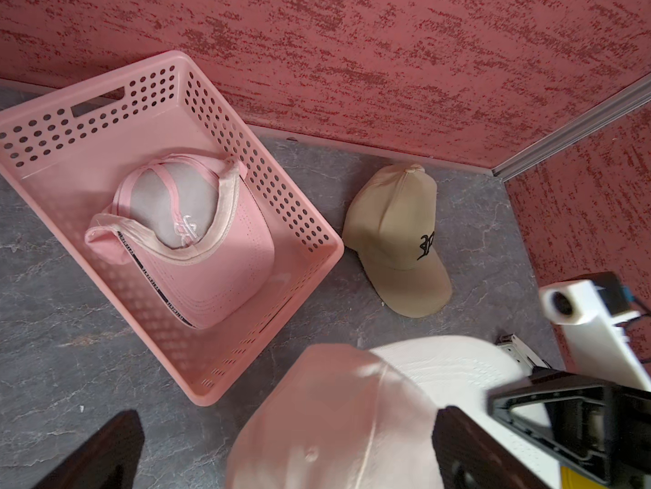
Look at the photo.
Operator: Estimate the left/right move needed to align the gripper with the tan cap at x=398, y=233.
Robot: Right 0.174m.
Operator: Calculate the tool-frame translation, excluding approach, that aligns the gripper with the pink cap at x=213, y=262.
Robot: Left 0.097m and down 0.108m.
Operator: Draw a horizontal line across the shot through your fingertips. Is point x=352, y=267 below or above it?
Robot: Above.
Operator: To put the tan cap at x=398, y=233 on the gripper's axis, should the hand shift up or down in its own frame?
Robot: Down.
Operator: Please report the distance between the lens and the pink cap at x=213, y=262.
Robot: Around 0.402m.
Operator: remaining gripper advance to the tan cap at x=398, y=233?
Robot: Around 0.376m.
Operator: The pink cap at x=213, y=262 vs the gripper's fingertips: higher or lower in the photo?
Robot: Higher.
